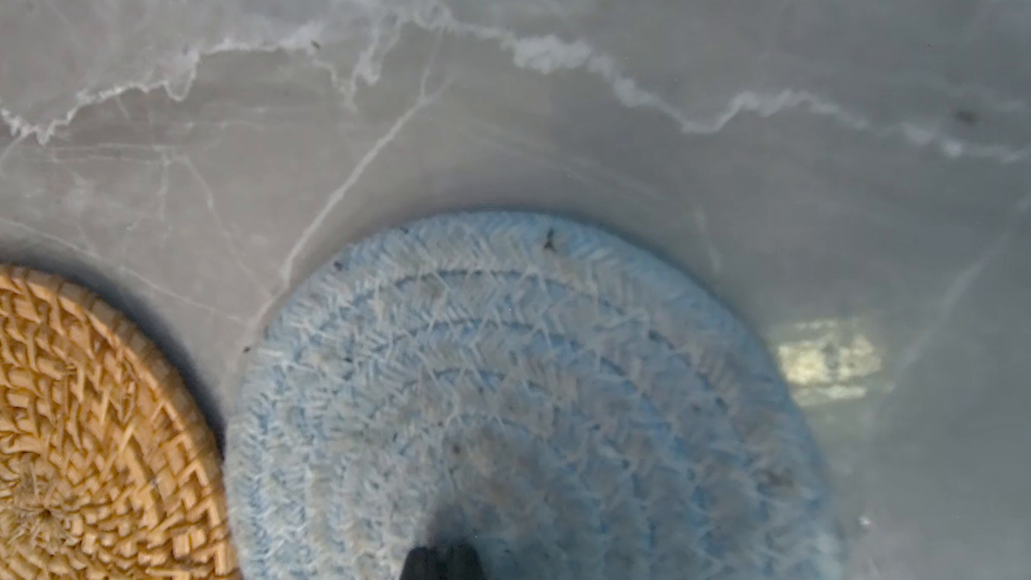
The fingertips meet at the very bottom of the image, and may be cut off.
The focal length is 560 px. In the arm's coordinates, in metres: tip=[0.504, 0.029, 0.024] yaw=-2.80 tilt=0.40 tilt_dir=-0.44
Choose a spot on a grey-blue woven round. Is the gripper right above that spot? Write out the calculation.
Grey-blue woven round: at (534, 380)
Where the gripper would land: (458, 540)
Gap right in the image ≈ 0.014 m
Gap up in the image ≈ 0.033 m
Image right, in the arm's axes = (cos(yaw), sin(yaw)) = (cos(-2.80), sin(-2.80)) = (-0.942, -0.335)
Image up, in the arm's axes = (-sin(yaw), cos(yaw)) = (0.335, -0.942)
Move = gap right * image right + gap up * image up = 0.014 * (-0.942, -0.335) + 0.033 * (0.335, -0.942) = (-0.002, -0.036) m
New position = tip + move = (0.504, 0.029) + (-0.002, -0.036) = (0.502, -0.007) m
Length of the move = sqrt((-0.002)^2 + (-0.036)^2) = 0.036 m
Lined up (within 0.02 m)? 0.036 >= 0.02, so no
